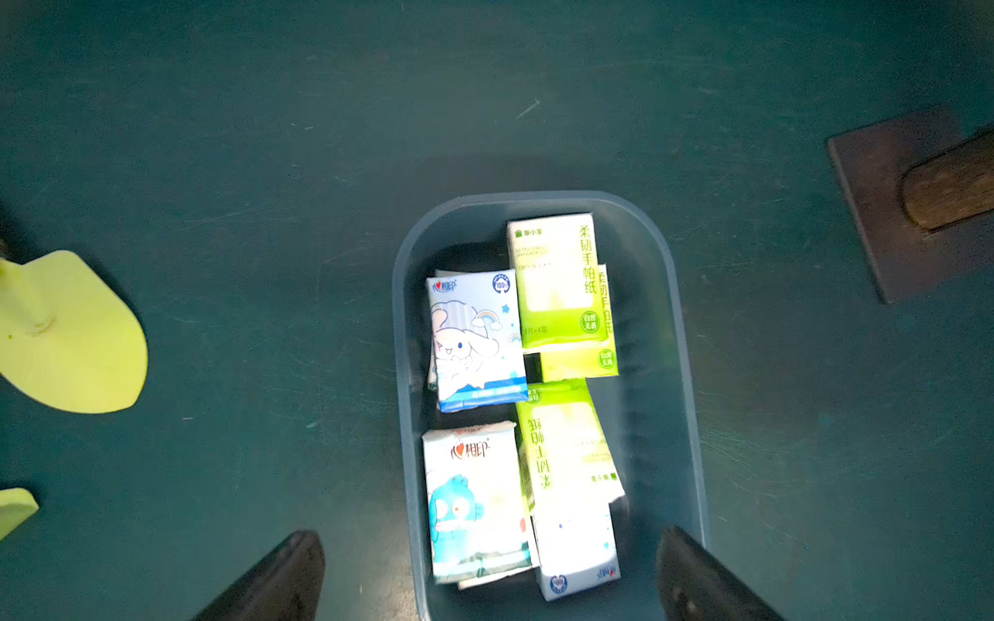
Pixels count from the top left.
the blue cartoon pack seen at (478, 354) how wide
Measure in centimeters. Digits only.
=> 5.2
